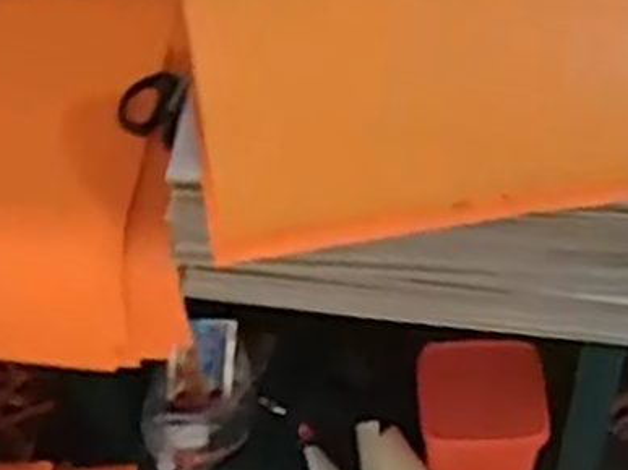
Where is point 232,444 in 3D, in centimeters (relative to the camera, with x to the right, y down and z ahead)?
(-10.7, 27.8, 168.2)

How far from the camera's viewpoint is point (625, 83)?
852 millimetres

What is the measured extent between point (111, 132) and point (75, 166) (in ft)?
0.126

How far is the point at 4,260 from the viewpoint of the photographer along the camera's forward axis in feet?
3.181

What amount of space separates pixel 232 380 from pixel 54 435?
31.4 centimetres

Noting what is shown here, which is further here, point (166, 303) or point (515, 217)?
point (166, 303)

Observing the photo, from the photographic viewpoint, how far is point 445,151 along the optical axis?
0.871 meters

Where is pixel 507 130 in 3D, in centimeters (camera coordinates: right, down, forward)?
(13.0, -7.0, 86.4)

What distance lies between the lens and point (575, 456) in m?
1.699

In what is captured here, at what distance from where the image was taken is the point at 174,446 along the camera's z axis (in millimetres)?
1640

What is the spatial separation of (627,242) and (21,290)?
45.1 cm

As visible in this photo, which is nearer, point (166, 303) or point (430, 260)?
point (430, 260)

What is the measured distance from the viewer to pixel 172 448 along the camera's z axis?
64.83 inches

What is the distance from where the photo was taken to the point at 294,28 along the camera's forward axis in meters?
0.879

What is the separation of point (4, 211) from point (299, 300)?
0.239 meters

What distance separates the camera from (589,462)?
5.572 ft

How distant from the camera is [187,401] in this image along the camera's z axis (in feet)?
5.452

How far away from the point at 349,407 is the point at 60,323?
87.8 cm

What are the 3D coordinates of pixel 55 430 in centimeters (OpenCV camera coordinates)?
(-37.0, 28.2, 184.6)

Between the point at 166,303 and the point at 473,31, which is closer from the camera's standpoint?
the point at 473,31

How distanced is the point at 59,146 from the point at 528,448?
76.1 centimetres
